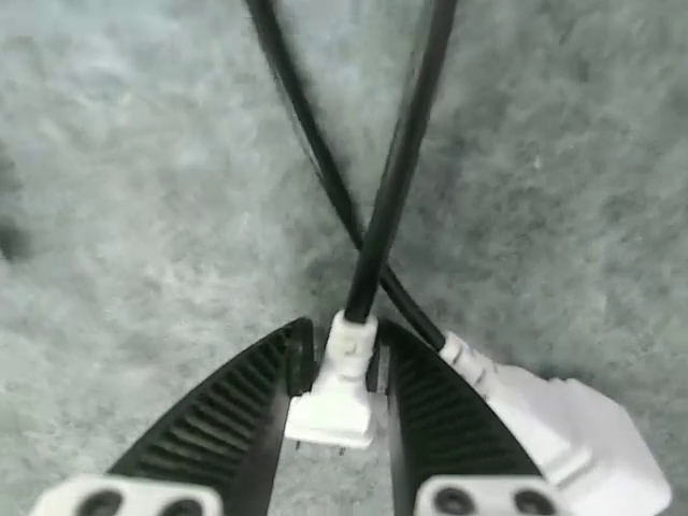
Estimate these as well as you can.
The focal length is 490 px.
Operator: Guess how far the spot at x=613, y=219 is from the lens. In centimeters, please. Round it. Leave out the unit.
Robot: 11
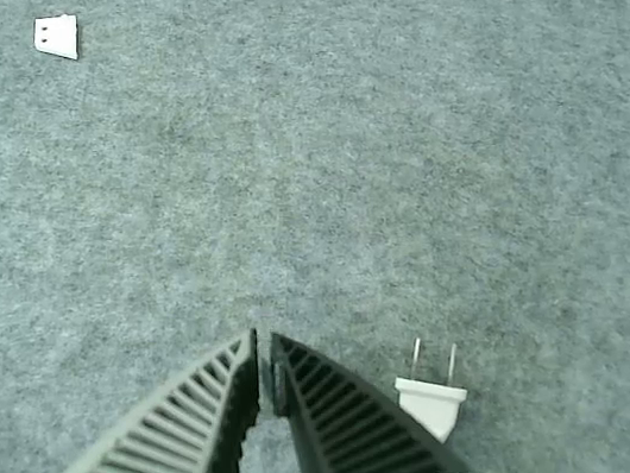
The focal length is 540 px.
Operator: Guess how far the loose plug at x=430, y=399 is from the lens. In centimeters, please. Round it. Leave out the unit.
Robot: 17
